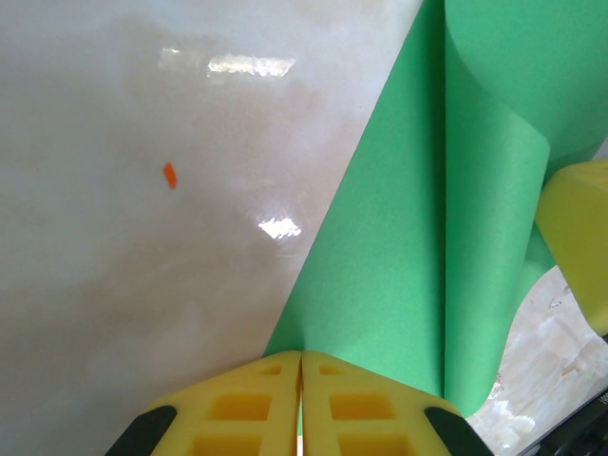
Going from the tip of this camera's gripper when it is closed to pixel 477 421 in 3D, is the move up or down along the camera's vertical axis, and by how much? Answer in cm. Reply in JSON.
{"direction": "down", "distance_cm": 5.9}

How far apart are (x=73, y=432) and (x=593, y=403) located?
0.380 metres

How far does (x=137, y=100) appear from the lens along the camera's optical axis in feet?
0.170

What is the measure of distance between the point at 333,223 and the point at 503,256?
4.2cm

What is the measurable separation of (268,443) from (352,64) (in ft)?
0.209

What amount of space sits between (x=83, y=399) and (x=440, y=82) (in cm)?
9.2

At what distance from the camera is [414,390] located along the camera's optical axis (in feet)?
0.228

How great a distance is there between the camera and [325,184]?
0.244 feet

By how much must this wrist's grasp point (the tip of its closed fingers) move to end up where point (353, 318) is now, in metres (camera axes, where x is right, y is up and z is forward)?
(0.013, 0.012, 0.001)

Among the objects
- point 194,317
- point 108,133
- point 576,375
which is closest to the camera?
point 108,133

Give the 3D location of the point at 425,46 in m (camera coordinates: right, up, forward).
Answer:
(0.025, 0.036, 0.072)

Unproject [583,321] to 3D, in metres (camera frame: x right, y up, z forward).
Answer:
(0.157, -0.049, 0.202)

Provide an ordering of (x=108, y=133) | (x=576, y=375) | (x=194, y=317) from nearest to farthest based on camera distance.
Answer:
1. (x=108, y=133)
2. (x=194, y=317)
3. (x=576, y=375)

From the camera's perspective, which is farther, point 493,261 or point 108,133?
point 493,261

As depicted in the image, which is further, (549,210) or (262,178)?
(549,210)

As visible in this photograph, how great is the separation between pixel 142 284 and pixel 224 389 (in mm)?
25

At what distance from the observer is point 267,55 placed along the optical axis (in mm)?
58

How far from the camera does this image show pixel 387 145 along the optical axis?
0.078 meters

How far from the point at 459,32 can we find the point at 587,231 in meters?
0.057

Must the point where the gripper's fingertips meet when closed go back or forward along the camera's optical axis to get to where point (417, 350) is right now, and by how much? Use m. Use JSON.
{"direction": "forward", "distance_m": 0.022}

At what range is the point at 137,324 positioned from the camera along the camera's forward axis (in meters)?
0.066

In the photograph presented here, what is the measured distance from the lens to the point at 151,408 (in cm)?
6.3

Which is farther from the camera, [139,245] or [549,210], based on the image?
[549,210]

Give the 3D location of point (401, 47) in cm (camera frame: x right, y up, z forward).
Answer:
(2.0, 3.5, 7.0)

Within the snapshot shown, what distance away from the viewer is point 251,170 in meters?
0.065

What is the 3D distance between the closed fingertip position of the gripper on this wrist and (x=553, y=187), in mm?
80

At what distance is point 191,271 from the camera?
0.067 meters
